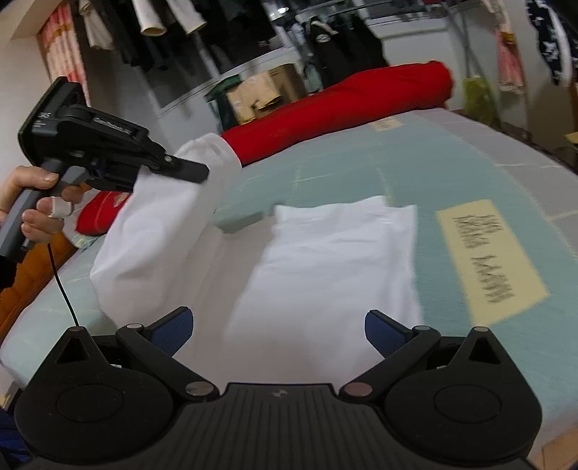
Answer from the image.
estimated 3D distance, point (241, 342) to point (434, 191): 30.4 cm
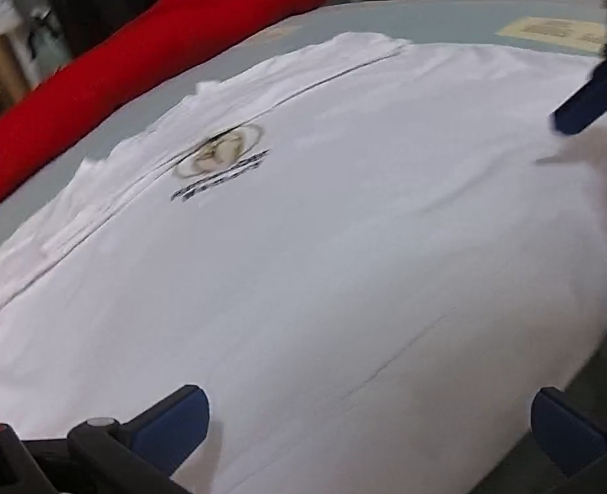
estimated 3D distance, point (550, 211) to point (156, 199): 27.2 cm
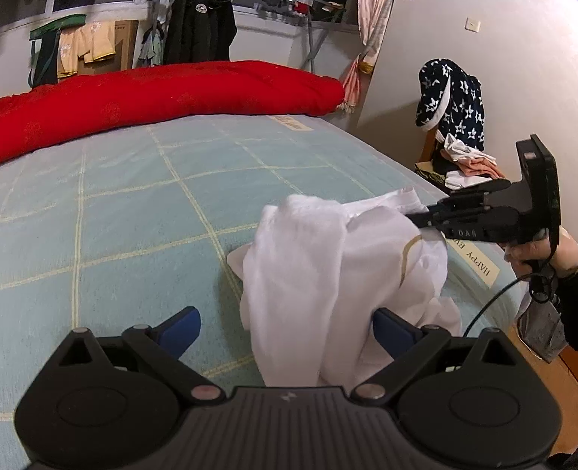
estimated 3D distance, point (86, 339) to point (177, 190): 33.1 cm
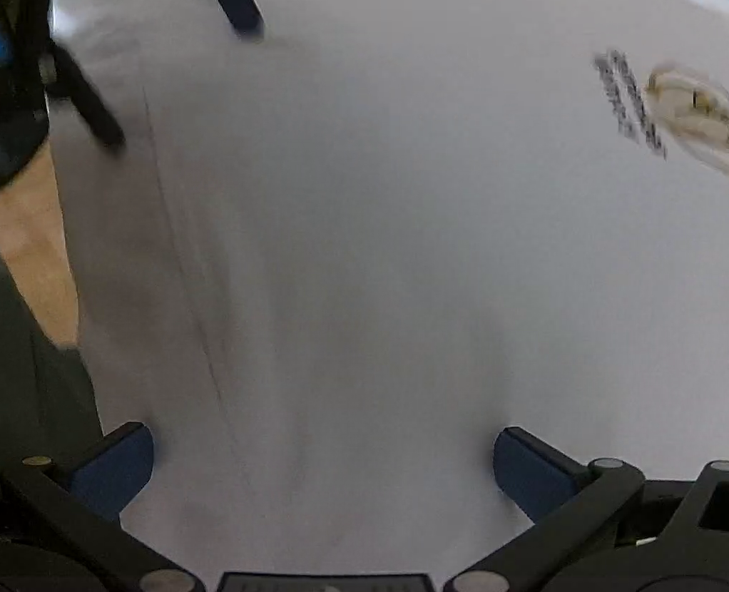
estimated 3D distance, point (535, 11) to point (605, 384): 21.6 cm
